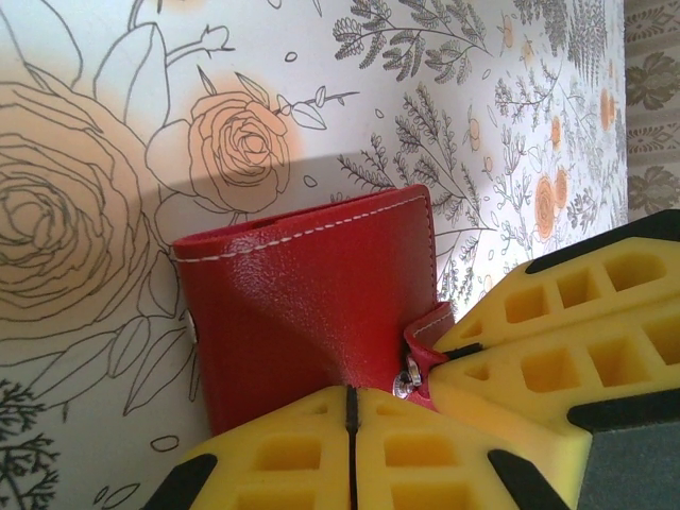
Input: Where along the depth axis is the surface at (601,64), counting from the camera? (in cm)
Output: 38.0 centimetres.
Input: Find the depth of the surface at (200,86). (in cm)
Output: 8.2 centimetres.
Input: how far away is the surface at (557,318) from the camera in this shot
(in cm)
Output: 9.3 centimetres.
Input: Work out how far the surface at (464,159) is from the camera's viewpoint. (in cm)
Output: 17.0 centimetres.
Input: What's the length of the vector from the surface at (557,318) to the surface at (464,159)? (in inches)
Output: 3.7 inches.
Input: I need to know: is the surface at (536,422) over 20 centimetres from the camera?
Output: No.
